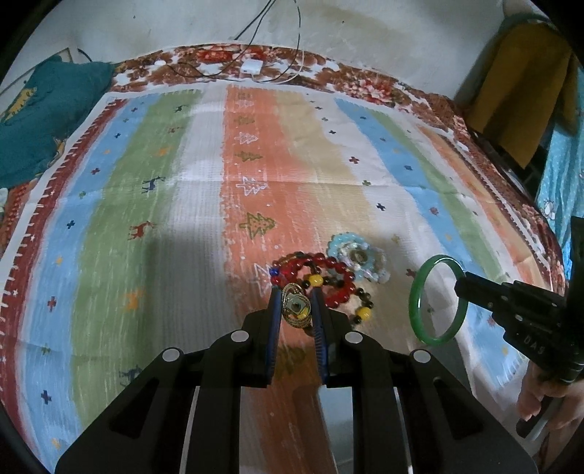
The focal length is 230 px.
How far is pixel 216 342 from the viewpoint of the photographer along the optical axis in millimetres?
74

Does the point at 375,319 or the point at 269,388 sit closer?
the point at 269,388

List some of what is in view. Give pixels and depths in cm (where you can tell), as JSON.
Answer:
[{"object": "gold ornament", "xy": [295, 308], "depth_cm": 12.8}, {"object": "red bead bracelet", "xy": [329, 270]}, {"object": "pale blue beaded bracelet", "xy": [356, 261]}]

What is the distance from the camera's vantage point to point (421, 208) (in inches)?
14.31

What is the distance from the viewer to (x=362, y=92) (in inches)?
27.42

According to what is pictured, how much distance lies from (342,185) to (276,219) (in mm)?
136

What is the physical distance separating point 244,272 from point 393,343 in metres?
0.180

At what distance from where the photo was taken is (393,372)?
6.4 centimetres

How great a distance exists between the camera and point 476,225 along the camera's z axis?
403 millimetres

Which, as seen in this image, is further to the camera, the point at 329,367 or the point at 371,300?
the point at 371,300

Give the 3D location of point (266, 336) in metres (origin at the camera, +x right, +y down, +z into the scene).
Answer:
(-0.011, 0.037, 0.081)

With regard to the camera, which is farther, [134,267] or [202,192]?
[202,192]

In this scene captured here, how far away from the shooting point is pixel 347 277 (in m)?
0.236

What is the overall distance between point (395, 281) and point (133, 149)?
46.6 cm

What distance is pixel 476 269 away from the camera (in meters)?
0.316

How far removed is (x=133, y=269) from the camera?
7.53 inches

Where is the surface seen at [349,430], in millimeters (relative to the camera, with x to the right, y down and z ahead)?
(50, 177, 149)

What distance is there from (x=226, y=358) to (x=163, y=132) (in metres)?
0.426
